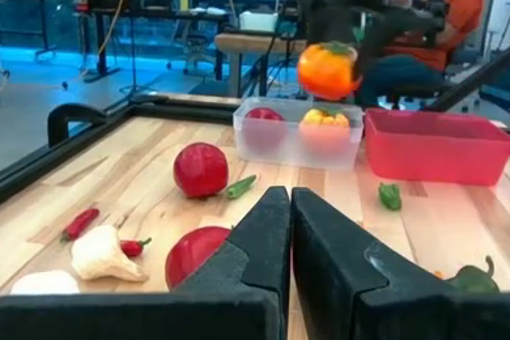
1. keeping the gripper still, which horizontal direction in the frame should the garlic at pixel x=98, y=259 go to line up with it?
right
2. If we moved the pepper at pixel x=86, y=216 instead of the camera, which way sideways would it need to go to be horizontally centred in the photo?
right
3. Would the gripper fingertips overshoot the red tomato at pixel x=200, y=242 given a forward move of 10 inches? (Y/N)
Y
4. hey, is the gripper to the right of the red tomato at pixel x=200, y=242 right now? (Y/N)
Y
